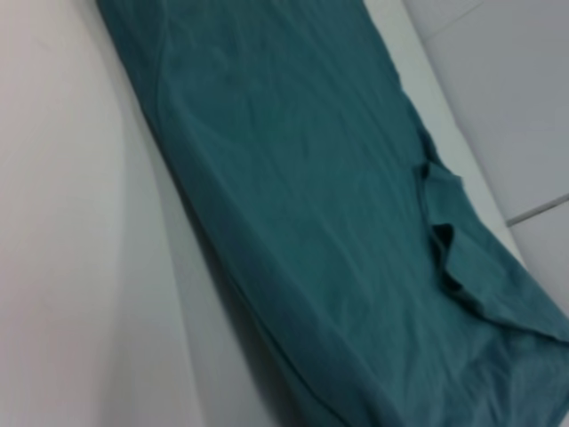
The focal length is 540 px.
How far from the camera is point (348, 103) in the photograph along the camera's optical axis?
19.84 inches

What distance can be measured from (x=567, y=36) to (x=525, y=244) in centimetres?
34.2

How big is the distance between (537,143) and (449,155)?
0.21 metres

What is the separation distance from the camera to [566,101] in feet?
2.85

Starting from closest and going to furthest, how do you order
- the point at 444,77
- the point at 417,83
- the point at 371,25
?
the point at 371,25 < the point at 417,83 < the point at 444,77

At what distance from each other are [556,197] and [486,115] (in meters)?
0.18

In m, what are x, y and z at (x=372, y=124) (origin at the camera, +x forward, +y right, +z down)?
(0.529, 0.092, -0.090)

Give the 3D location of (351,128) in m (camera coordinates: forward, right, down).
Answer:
(0.484, 0.065, -0.079)

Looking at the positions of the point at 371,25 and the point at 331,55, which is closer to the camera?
the point at 331,55

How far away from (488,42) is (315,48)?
1.934 feet

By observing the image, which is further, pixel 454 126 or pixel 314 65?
pixel 454 126

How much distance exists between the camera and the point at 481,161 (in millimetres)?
938

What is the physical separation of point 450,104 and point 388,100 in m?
0.41

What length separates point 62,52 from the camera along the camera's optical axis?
27.0 cm

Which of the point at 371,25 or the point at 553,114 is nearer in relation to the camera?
the point at 371,25

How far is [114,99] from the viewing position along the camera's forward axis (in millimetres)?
286

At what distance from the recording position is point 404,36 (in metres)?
0.92

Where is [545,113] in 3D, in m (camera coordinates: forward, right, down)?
(0.886, 0.432, -0.168)

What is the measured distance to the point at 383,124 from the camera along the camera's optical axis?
0.56 m

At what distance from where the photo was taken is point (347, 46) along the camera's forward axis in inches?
22.54

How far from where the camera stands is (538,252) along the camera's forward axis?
870 mm

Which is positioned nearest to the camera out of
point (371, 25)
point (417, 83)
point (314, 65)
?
point (314, 65)

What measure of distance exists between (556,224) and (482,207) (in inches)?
6.05
